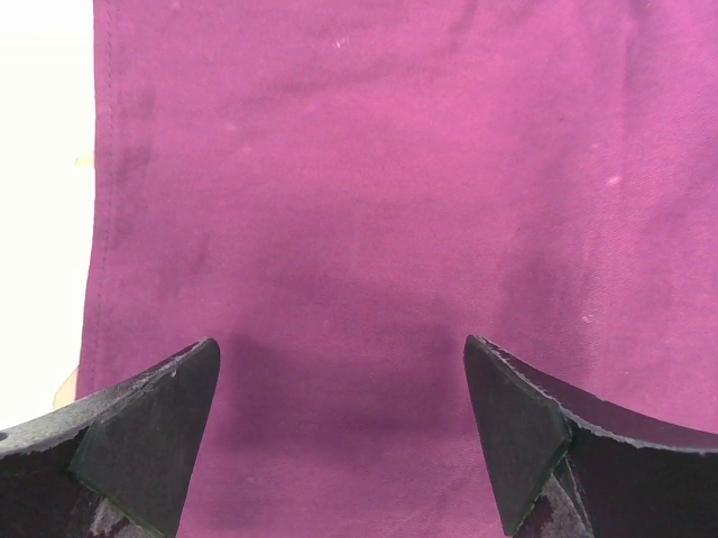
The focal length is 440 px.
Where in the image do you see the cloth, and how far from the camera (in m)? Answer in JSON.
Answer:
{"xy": [370, 169], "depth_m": 0.171}

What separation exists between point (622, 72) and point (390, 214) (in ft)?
0.351

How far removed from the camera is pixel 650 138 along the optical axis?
0.554ft

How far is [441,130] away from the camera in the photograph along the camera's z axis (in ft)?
0.562

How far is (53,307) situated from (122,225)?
4.3 cm

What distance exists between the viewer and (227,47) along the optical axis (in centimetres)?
17.3

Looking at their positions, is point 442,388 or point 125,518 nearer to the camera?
point 125,518

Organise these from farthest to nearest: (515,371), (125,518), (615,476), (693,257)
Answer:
(693,257), (515,371), (125,518), (615,476)

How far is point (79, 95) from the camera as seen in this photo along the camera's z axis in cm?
17.3

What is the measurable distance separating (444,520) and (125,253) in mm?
162

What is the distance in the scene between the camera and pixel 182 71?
17.3 cm

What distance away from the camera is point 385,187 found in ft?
0.561

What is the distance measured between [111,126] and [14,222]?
5.5 cm

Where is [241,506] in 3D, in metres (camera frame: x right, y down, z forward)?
(-0.048, 0.091, 0.168)

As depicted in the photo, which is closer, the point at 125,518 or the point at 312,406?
the point at 125,518

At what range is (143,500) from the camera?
3.73 inches

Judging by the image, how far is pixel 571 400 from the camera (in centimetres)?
8.9

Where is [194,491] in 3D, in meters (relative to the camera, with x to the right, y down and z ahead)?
(-0.067, 0.085, 0.168)
